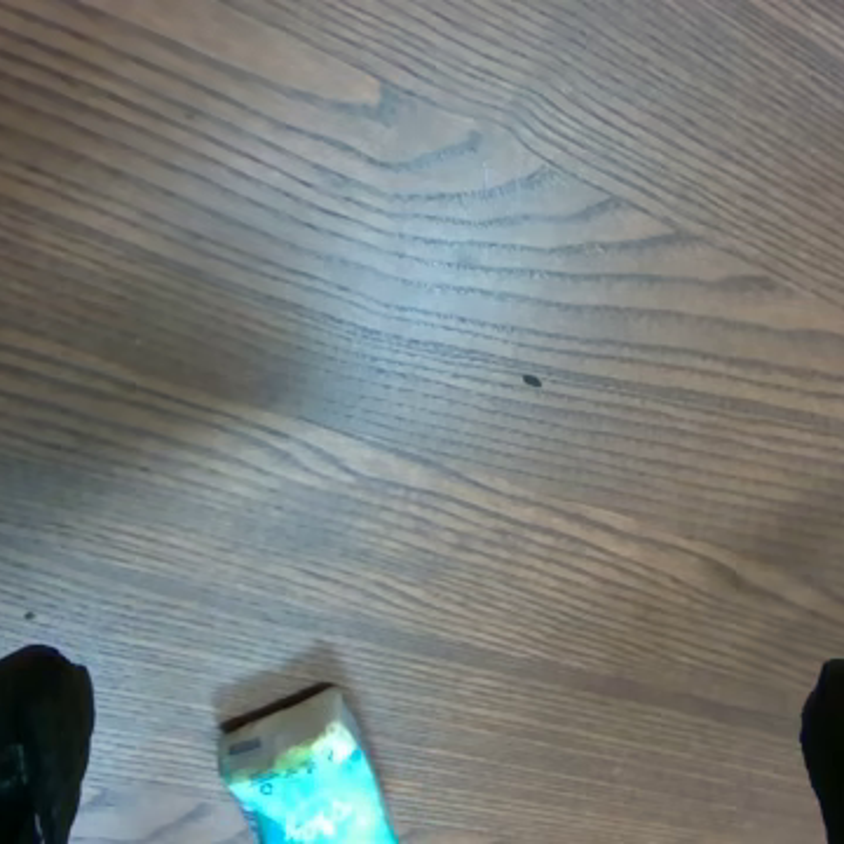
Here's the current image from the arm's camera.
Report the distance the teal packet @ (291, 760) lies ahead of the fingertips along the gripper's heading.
0.125 m
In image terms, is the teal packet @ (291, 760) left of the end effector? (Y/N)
Y
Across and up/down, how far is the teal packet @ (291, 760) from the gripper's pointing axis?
0.054 m left / 0.162 m down
